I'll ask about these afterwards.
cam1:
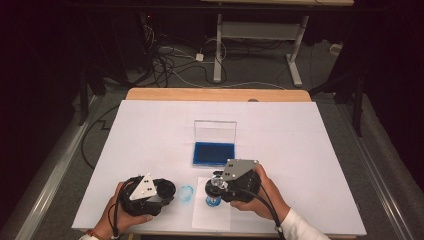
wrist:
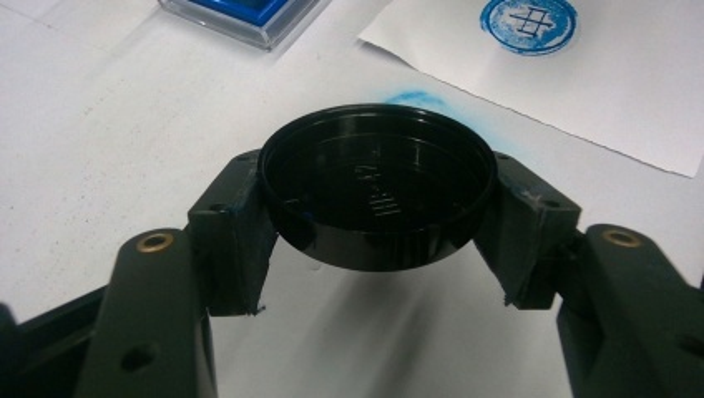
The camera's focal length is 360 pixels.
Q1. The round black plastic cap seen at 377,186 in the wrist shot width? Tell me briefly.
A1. 4.9 cm, roughly.

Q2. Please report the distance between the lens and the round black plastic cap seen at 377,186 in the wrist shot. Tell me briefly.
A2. Maybe 9.0 cm.

